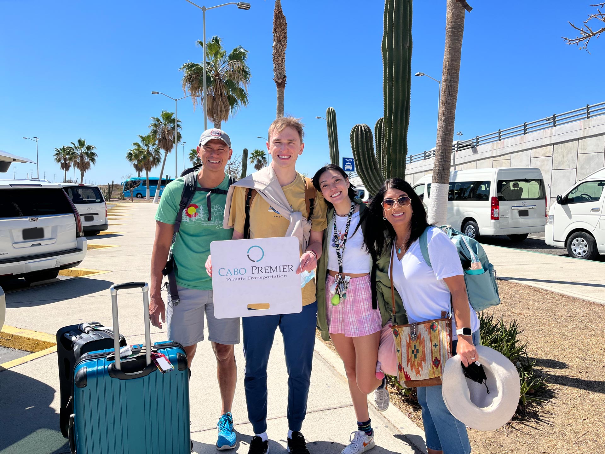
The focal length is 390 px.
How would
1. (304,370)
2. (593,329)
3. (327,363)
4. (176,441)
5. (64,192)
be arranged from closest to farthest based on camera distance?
(176,441) < (304,370) < (327,363) < (593,329) < (64,192)

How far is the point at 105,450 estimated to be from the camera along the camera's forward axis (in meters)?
1.89

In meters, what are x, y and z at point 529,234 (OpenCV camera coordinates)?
(9.22, 0.30, 15.89)

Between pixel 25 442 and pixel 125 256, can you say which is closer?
pixel 25 442

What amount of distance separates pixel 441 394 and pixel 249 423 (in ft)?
4.65

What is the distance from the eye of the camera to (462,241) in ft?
7.24

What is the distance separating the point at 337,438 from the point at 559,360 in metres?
2.46

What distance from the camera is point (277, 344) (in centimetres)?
438

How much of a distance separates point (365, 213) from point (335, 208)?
20cm

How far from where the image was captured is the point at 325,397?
10.3ft

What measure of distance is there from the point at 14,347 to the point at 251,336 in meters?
3.34

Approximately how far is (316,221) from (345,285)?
0.43m

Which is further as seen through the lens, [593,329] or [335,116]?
[335,116]

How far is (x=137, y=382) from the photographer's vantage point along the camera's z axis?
1.93 meters

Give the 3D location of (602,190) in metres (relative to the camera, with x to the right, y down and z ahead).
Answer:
(6.94, -0.84, 9.09)

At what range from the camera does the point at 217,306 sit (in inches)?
87.4

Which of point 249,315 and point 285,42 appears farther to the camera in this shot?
point 285,42

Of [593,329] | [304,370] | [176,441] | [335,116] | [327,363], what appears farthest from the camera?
[335,116]

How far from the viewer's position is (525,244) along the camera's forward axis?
12.8m

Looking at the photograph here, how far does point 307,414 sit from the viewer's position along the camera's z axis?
9.52 ft

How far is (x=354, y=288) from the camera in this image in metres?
2.36

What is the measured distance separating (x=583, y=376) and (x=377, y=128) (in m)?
6.58

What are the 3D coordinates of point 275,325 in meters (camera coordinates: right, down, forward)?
(-0.17, 0.61, 2.43)
